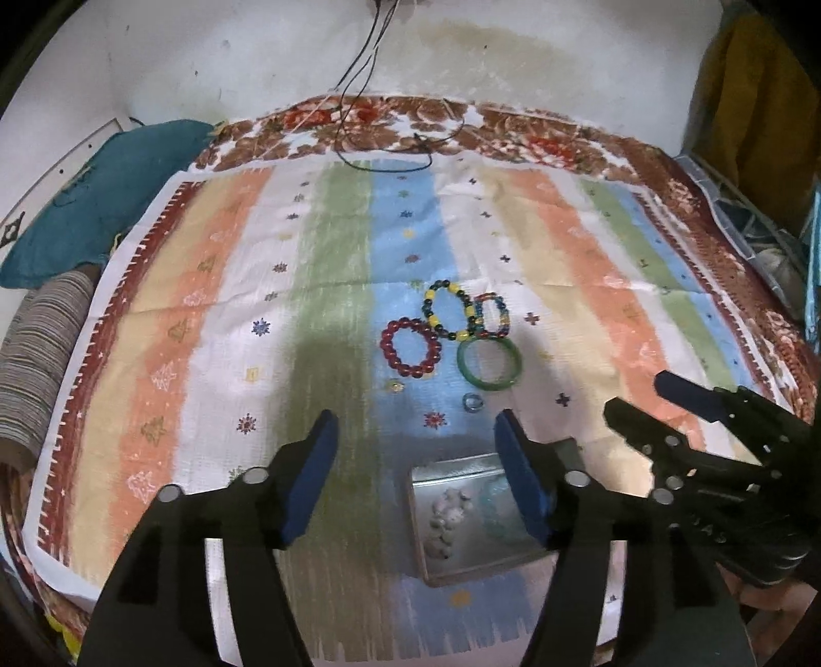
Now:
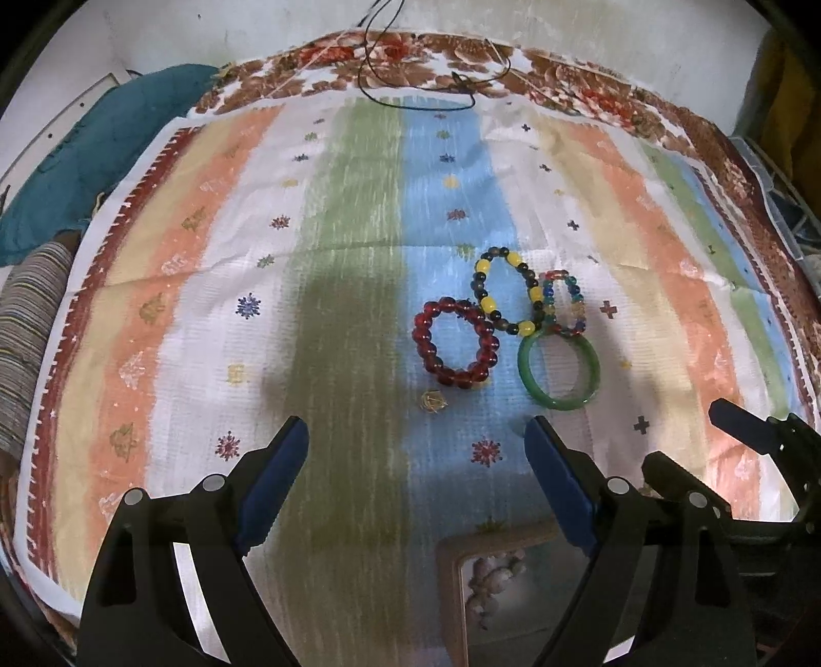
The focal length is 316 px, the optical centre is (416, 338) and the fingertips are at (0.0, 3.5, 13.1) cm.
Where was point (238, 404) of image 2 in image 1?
[254, 395]
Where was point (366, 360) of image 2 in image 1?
[347, 361]
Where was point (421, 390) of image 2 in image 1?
[386, 380]
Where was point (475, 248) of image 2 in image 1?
[425, 282]
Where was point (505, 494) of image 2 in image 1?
[450, 449]
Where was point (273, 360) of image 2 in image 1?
[280, 364]
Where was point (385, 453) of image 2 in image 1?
[362, 421]
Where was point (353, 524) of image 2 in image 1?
[338, 474]
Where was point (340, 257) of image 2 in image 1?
[327, 292]
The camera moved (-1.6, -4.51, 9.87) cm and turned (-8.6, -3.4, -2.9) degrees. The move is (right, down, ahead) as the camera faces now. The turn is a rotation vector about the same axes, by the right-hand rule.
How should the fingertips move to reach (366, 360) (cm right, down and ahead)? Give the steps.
Same point in image 1: (347, 361)
Lens distortion: small
Without the rotation = (347, 361) rotated by (8.6, 3.4, 2.9) degrees = (367, 310)
Shift in y = 310 - 360 = -50 px
Pixels from centre = 310 - 338 = -28 px
Depth = (focal length * move down - pixels from centre * move ahead) / shift = (316 * (-4.51) - (-28) * 9.87) / (-50) = (-1425.16 - (-276.36)) / (-50) = -1148.8 / (-50) = 23.0 cm
Right of the camera = (x - centre x) * depth / focal length = (366 - 416) * 23.0 / 316 = -3.6 cm
Down from the camera = (y - centre y) * depth / focal length = (360 - 338) * 23.0 / 316 = 1.6 cm
From the fingertips = (right, down, depth) - fingertips = (-3.6, 1.6, 23.0) - (0.0, 3.5, 13.1) = (-3.6, -1.9, 9.9) cm
Between the fingers? no
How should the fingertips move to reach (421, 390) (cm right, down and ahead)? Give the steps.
Same point in image 1: (386, 380)
Lens distortion: small
Without the rotation = (386, 380) rotated by (8.6, 3.4, 2.9) degrees = (404, 331)
Shift in y = 331 - 390 = -59 px
Pixels from centre = 331 - 338 = -7 px
Depth = (focal length * move down - pixels from centre * move ahead) / shift = (316 * (-4.51) - (-7) * 9.87) / (-59) = (-1425.16 - (-69.09)) / (-59) = -1356.07 / (-59) = 23.0 cm
Right of the camera = (x - centre x) * depth / focal length = (421 - 416) * 23.0 / 316 = 0.4 cm
Down from the camera = (y - centre y) * depth / focal length = (390 - 338) * 23.0 / 316 = 3.8 cm
From the fingertips = (right, down, depth) - fingertips = (0.4, 3.8, 23.0) - (0.0, 3.5, 13.1) = (0.4, 0.3, 9.9) cm
Between the fingers? no
